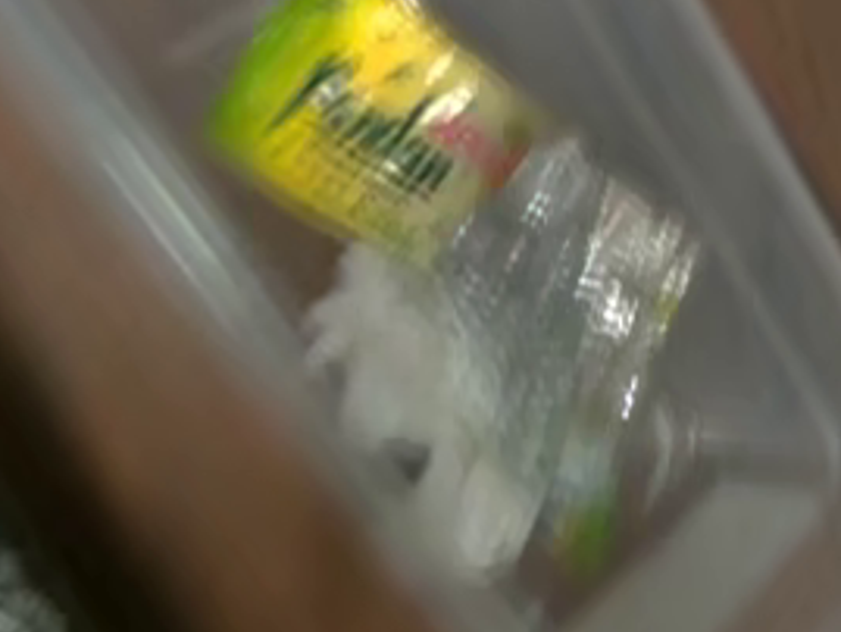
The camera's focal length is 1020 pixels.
The wrapper width?
(A) 7 cm (B) 11 cm (C) 2 cm (D) 4 cm
(A)
Camera distance of the wrapper?
(A) 54 cm (B) 115 cm (C) 25 cm (D) 12 cm
(C)
